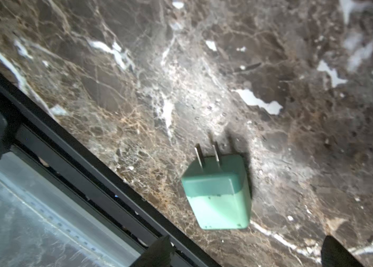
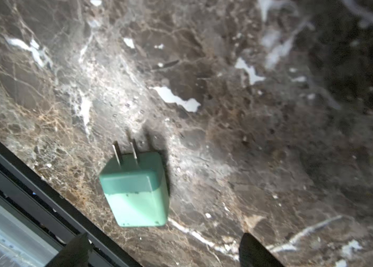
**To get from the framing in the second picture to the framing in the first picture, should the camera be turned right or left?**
Left

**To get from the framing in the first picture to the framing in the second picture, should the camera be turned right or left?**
Right

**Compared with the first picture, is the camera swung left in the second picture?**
No

